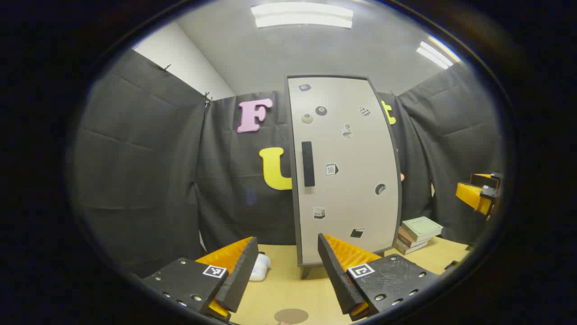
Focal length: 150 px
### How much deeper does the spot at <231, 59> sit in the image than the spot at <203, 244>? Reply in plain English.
845 millimeters farther.

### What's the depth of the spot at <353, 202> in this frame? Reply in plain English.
420 millimeters or so.

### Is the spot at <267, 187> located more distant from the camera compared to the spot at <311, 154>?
yep

